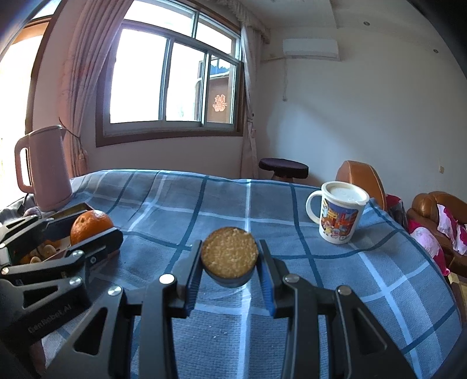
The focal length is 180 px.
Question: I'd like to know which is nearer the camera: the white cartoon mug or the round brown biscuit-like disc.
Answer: round brown biscuit-like disc

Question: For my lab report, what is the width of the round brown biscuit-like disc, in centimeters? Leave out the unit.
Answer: 3.4

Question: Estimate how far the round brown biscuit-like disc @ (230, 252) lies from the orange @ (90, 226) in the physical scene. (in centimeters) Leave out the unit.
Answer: 11.1

